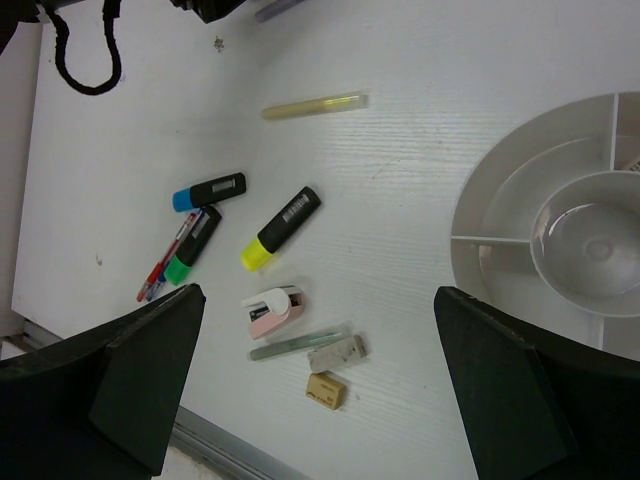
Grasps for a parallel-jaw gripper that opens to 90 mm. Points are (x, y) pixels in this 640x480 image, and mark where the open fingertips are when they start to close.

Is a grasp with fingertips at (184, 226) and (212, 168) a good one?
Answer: Yes

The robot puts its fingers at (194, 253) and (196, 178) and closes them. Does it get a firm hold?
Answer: No

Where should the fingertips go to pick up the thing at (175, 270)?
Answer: [[186, 227], [205, 171]]

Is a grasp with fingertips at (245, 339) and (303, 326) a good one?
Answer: No

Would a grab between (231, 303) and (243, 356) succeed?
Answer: No

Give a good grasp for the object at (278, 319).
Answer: [[270, 281], [285, 339]]

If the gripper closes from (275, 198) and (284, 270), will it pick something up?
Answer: Yes

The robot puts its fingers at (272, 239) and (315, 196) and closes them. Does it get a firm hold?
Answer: No

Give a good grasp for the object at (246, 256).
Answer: [[270, 214], [293, 248]]

